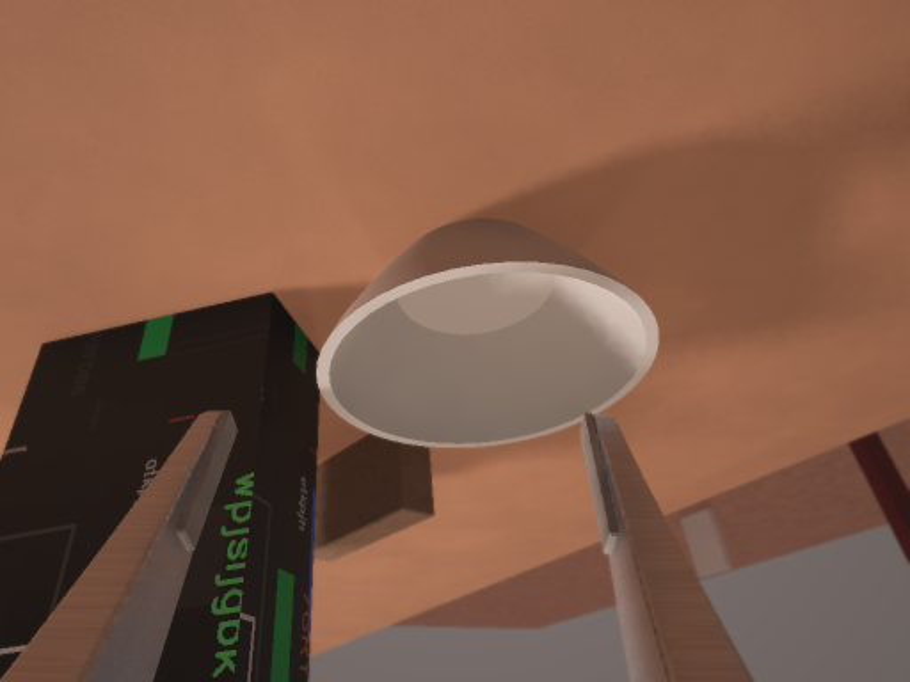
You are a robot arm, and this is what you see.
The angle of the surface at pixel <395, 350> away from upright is 33°.
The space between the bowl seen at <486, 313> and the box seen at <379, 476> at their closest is 4.8 centimetres.
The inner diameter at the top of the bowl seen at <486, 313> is 9.1 centimetres.
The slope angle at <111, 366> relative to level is 90°.
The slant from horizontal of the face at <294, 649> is 90°.
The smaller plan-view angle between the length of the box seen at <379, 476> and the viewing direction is 48°.
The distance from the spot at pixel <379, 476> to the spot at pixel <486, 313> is 10.2 centimetres.
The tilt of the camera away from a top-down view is 56°.
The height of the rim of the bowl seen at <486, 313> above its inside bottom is 3.3 centimetres.
